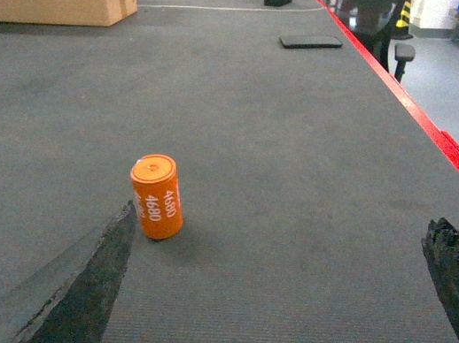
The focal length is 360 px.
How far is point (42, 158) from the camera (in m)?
0.503
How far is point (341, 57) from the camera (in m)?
0.932
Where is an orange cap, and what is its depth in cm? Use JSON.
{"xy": [157, 197], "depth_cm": 34.3}
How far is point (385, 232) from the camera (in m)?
0.392
